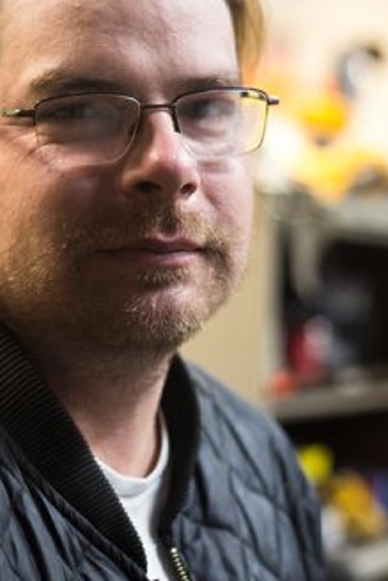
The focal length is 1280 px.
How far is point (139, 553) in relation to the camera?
122 cm

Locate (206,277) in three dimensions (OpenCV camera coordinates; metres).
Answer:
(0.01, -0.01, 1.29)

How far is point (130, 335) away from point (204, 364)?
170 centimetres

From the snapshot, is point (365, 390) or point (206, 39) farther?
point (365, 390)

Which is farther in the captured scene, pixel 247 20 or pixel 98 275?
pixel 247 20

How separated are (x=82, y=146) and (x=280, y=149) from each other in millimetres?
2291

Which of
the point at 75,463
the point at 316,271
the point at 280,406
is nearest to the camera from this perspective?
the point at 75,463

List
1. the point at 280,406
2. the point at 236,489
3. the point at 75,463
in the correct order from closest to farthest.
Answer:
1. the point at 75,463
2. the point at 236,489
3. the point at 280,406

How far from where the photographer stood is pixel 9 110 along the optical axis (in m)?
1.27

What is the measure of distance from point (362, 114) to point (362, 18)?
1.36ft

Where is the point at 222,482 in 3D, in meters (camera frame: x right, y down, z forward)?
(0.03, 0.22, 1.46)

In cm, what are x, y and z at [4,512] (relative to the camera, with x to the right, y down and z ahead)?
(-17, 20, 114)

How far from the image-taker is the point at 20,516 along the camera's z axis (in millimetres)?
1153

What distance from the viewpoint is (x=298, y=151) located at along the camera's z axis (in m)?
3.55

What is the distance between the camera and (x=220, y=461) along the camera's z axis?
150 centimetres

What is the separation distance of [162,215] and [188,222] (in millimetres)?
31

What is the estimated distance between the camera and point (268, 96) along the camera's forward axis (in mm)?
1448

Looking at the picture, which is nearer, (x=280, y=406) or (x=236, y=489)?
(x=236, y=489)

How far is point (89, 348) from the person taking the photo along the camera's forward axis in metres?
1.26

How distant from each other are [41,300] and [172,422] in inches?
11.7

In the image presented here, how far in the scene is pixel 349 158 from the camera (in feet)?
12.2

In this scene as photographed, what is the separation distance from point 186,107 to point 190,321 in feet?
0.72

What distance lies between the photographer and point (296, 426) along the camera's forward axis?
4270 millimetres
